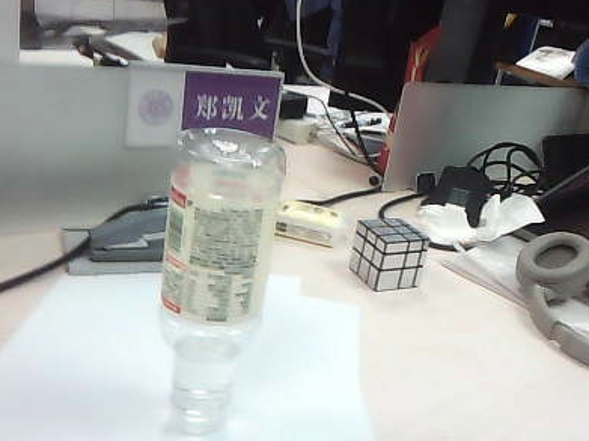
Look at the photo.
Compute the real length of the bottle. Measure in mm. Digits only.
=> 205
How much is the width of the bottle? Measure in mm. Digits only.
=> 62
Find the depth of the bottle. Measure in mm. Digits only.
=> 397
